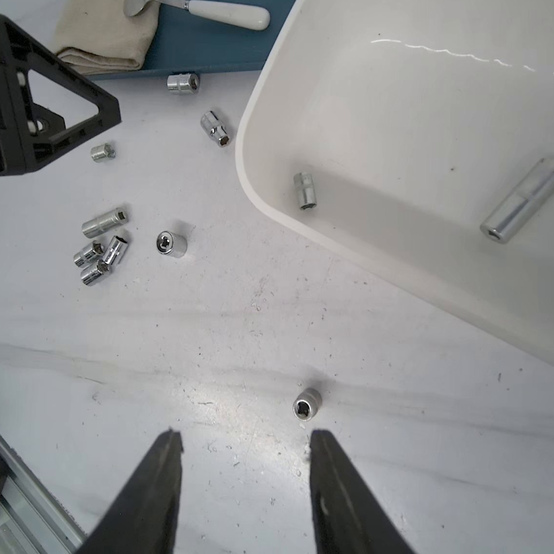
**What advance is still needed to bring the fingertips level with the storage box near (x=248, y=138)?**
16.3cm

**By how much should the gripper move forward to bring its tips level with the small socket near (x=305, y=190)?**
18.0cm

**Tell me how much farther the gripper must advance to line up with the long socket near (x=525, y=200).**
13.0cm

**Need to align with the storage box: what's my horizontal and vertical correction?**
left 0.1cm, then up 6.0cm

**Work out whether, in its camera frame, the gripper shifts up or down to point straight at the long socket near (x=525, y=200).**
up

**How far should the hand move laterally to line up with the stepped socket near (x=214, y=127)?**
left 3.0cm

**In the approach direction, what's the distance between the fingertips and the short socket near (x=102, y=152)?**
29.2cm

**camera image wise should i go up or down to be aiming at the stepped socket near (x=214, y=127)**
up

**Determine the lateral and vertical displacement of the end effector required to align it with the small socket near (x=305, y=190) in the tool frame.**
right 4.2cm, then up 2.3cm

